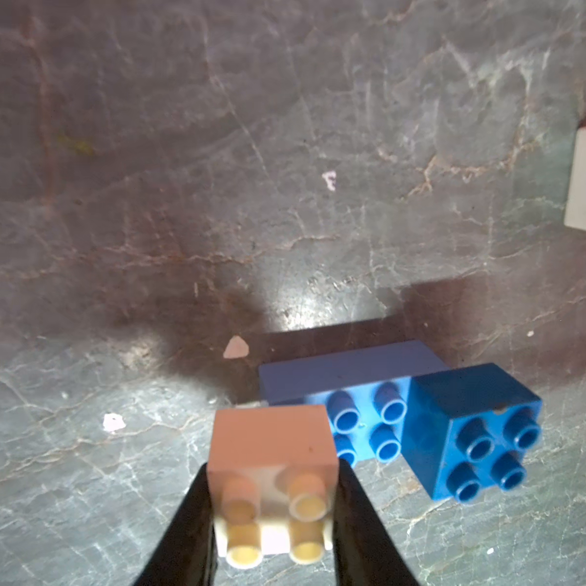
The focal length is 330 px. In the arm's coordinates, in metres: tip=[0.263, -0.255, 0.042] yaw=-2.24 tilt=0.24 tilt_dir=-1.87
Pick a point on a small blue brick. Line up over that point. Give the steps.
Small blue brick: at (472, 430)
Where the gripper would land: (274, 478)
Gap right in the picture ≈ 0.056 m
Gap up in the picture ≈ 0.013 m
Picture right, in the arm's axes = (cos(yaw), sin(yaw)) = (cos(-2.24), sin(-2.24)) = (-0.620, -0.784)
Picture up, in the arm's axes = (-sin(yaw), cos(yaw)) = (0.784, -0.620)
Move = gap right × picture right + gap up × picture up = 0.056 × (-0.620, -0.784) + 0.013 × (0.784, -0.620) = (-0.025, -0.052) m
Goal = tip + move = (0.263, -0.255) + (-0.025, -0.052) = (0.238, -0.307) m
Distance to move = √((-0.025)² + (-0.052)²) = 0.058 m
Lined up to begin with (within 0.02 m)? 0.058 ≥ 0.02, so no
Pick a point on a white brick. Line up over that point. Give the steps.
White brick: at (269, 450)
Where the gripper would land: (274, 478)
Gap right in the picture ≈ -0.002 m
Gap up in the picture ≈ 0.016 m
Picture right, in the arm's axes = (cos(yaw), sin(yaw)) = (cos(-2.24), sin(-2.24)) = (-0.620, -0.784)
Picture up, in the arm's axes = (-sin(yaw), cos(yaw)) = (0.784, -0.620)
Move = gap right × picture right + gap up × picture up = -0.002 × (-0.620, -0.784) + 0.016 × (0.784, -0.620) = (0.014, -0.008) m
Goal = tip + move = (0.263, -0.255) + (0.014, -0.008) = (0.277, -0.263) m
Distance to move = √(0.014² + (-0.008)²) = 0.016 m
Lined up to begin with (within 0.02 m)? 0.016 < 0.02, so yes
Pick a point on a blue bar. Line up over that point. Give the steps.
Blue bar: at (362, 407)
Where the gripper would land: (274, 478)
Gap right in the picture ≈ 0.032 m
Gap up in the picture ≈ 0.009 m
Picture right, in the arm's axes = (cos(yaw), sin(yaw)) = (cos(-2.24), sin(-2.24)) = (-0.620, -0.784)
Picture up, in the arm's axes = (-sin(yaw), cos(yaw)) = (0.784, -0.620)
Move = gap right × picture right + gap up × picture up = 0.032 × (-0.620, -0.784) + 0.009 × (0.784, -0.620) = (-0.013, -0.031) m
Goal = tip + move = (0.263, -0.255) + (-0.013, -0.031) = (0.250, -0.286) m
Distance to move = √((-0.013)² + (-0.031)²) = 0.034 m
Lined up to begin with (within 0.02 m)? 0.034 ≥ 0.02, so no
